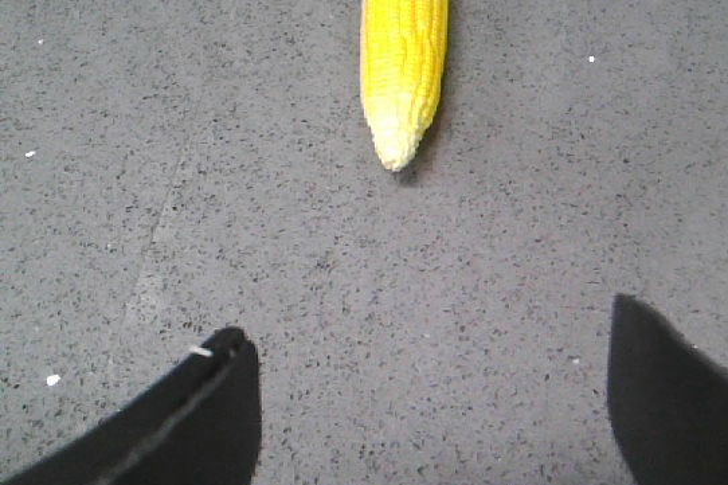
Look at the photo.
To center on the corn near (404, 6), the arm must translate left.
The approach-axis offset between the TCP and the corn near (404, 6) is 27.5 cm.
